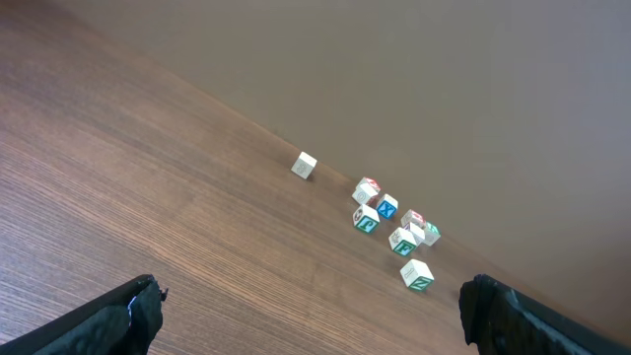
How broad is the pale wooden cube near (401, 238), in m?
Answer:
roughly 0.040 meters
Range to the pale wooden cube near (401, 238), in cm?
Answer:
roughly 51.2 centimeters
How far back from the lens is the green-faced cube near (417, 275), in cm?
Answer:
roughly 45.0 centimeters
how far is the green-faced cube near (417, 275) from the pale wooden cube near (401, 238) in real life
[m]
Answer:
roughly 0.075 meters
